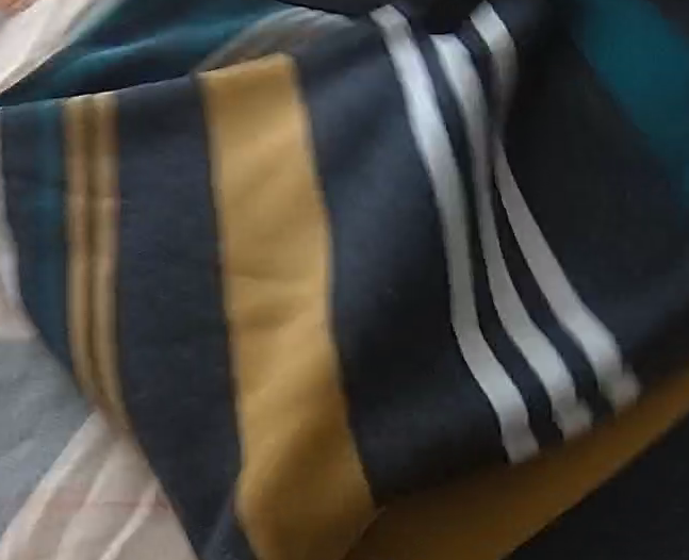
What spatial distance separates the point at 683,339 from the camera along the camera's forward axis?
0.183 metres

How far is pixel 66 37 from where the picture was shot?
0.313 metres

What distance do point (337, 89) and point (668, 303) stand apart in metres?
0.121

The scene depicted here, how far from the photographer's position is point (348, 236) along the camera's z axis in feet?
0.696

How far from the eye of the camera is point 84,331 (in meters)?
0.220

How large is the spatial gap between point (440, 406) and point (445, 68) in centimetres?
10.8

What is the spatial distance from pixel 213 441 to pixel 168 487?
0.017 m

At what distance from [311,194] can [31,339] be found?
9.9 centimetres

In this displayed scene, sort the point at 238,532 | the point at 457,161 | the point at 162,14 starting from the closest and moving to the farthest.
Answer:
the point at 238,532 → the point at 457,161 → the point at 162,14

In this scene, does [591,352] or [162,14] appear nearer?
[591,352]

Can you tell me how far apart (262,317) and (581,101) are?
0.364ft

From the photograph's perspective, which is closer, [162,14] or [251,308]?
[251,308]

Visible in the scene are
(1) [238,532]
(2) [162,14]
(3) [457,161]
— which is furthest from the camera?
(2) [162,14]

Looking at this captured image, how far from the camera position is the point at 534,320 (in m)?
0.193

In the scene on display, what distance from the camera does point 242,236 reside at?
0.740ft

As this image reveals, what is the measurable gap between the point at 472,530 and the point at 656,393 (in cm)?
5.6

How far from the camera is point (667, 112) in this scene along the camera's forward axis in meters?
0.213

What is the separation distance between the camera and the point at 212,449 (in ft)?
0.631

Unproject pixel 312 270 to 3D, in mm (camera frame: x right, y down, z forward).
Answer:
(-8, -2, 211)

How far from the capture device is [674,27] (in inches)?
8.93

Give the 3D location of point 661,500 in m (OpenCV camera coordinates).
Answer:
(0.073, 0.049, 0.167)

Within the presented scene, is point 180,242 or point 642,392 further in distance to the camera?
point 180,242

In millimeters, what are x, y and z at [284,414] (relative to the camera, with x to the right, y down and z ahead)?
(-14, 32, 187)
